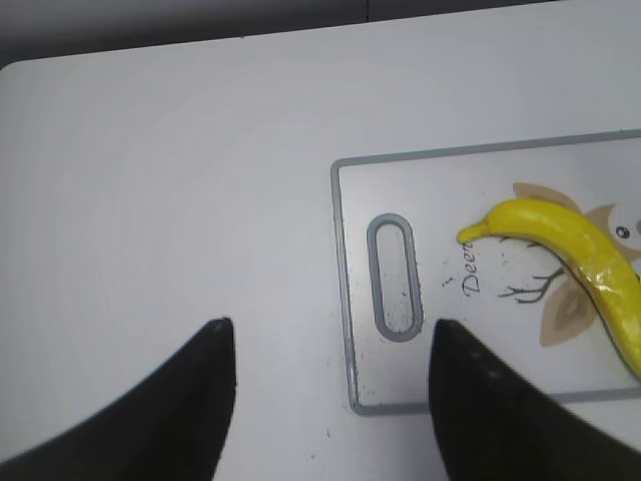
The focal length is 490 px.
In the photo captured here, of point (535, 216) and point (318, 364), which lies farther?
point (318, 364)

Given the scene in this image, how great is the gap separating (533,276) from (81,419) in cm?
41.5

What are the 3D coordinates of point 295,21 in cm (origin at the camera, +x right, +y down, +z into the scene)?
(-2.9, -21.7, 52.5)

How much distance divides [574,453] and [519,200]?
1.204ft

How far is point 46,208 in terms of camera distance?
1.623ft

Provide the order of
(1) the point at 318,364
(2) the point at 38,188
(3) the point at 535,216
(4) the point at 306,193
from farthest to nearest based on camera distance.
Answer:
(2) the point at 38,188, (4) the point at 306,193, (1) the point at 318,364, (3) the point at 535,216

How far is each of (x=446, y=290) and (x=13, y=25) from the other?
0.515 m

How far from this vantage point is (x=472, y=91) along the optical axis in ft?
1.504

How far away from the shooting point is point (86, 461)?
64 mm

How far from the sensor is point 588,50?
0.450m

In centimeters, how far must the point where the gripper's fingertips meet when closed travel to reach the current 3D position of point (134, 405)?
5.2

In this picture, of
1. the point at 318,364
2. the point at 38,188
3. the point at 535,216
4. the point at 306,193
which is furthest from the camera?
the point at 38,188

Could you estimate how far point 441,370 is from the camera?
109 mm

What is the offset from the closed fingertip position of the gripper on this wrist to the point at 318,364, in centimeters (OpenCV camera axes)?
(-0.6, 8.8, 30.8)

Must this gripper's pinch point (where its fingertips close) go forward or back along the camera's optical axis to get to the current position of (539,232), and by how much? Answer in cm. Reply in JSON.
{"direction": "forward", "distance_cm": 27.6}

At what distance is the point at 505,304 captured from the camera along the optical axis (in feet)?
1.361

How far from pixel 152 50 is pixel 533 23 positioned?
1.238ft

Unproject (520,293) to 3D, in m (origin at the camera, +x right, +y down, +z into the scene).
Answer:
(0.165, 0.056, 0.415)

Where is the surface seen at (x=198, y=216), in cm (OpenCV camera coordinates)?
(-11.9, -0.9, 47.1)

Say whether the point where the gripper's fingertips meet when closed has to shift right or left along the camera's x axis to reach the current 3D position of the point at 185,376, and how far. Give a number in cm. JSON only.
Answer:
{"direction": "left", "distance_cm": 2.7}

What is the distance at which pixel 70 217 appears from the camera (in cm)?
48.9

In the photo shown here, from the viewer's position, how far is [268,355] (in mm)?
436

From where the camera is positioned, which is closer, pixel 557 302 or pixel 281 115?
pixel 557 302

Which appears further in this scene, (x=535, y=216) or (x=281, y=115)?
(x=281, y=115)

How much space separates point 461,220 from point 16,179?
1.452 ft

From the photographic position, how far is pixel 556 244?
39.3 cm

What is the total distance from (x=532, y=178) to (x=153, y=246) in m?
0.352
